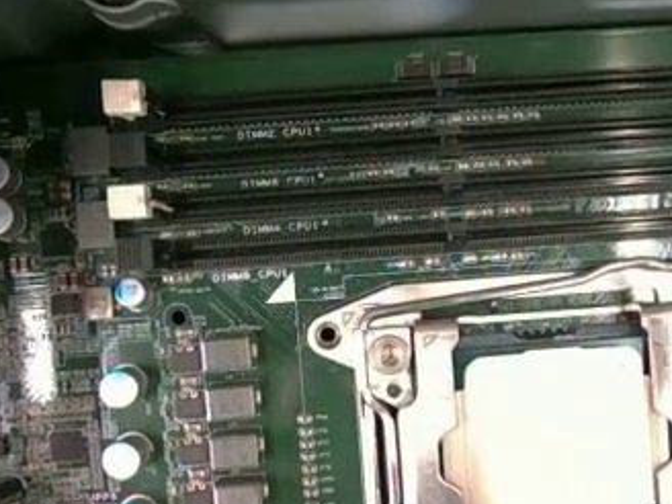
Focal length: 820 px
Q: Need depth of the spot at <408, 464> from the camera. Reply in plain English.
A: The spot at <408, 464> lies at roughly 16.9 centimeters from the camera.
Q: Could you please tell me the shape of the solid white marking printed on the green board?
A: It is a triangle.
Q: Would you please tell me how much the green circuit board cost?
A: I can't tell its price from the photo.
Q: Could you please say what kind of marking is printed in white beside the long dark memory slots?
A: White lettering labelling the slots.
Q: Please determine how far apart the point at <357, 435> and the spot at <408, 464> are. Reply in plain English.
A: The direct distance between the point at <357, 435> and the spot at <408, 464> works out to 1.3 centimeters.
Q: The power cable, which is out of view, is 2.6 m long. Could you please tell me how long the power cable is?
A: 2.6 m
